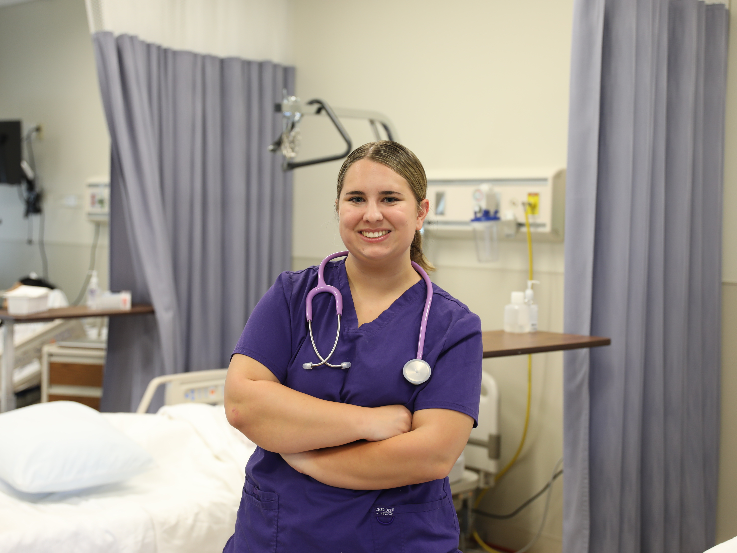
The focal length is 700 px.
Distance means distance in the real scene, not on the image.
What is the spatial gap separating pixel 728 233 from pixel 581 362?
813 millimetres

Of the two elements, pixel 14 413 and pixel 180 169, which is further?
pixel 180 169

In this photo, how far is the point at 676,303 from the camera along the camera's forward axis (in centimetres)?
227

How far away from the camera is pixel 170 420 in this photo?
95.3 inches

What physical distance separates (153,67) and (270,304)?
2223 millimetres

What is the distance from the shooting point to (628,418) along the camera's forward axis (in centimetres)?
215

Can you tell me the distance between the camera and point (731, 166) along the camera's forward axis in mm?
2451

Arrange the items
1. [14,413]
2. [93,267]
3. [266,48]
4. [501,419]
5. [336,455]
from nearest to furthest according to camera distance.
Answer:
[336,455] → [14,413] → [501,419] → [266,48] → [93,267]

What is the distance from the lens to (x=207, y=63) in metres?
3.33

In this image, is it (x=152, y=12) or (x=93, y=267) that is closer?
(x=152, y=12)

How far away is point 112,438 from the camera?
77.6 inches

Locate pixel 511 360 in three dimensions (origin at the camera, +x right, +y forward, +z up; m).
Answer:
(0.61, 2.99, -0.36)

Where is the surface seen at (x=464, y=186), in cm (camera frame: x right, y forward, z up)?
(41, 295, 38)

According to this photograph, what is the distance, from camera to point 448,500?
124 centimetres

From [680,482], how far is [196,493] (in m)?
1.56

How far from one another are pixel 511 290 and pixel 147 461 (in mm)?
1625

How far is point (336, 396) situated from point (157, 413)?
6.19 ft

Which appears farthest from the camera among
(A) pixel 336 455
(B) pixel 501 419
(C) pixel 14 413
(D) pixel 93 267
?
(D) pixel 93 267

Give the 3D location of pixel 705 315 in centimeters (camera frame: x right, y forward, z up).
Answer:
(116, 240, -13)

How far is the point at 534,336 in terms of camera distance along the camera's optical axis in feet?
7.45

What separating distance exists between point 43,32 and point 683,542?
5015 millimetres

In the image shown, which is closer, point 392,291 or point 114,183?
point 392,291

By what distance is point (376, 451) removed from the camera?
1.15 metres
